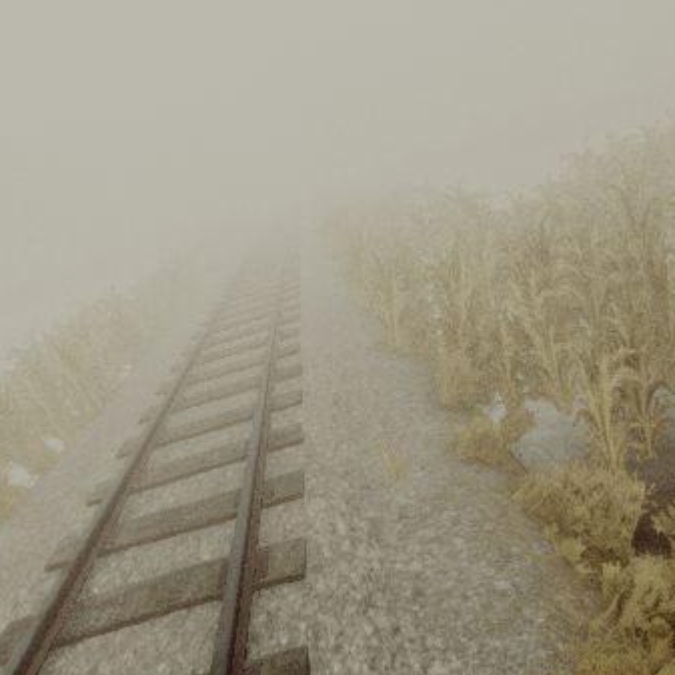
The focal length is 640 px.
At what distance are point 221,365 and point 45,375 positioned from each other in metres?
3.50

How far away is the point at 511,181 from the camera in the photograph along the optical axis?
34062 mm

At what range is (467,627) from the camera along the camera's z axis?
12.6 feet

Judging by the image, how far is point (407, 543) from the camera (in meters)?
4.86

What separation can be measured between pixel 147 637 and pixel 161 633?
0.10m

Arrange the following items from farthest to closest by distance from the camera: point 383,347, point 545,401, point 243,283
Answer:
point 243,283, point 383,347, point 545,401

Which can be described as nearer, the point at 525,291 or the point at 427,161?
the point at 525,291

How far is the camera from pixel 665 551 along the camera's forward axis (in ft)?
15.5

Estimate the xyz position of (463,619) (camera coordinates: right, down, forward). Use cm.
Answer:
(79, 178, 392)

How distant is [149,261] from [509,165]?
30.3m

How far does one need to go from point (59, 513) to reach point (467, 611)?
205 inches

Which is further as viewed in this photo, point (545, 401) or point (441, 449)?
point (545, 401)

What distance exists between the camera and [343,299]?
1425 centimetres

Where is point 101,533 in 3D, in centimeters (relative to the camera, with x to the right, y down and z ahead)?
(-226, 188, 599)

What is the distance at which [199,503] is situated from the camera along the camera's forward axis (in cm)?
609

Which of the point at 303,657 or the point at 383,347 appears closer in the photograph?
the point at 303,657

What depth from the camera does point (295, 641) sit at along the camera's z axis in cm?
394

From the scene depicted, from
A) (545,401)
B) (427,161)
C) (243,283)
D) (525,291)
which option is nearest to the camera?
(525,291)

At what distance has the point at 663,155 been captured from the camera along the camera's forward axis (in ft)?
47.9
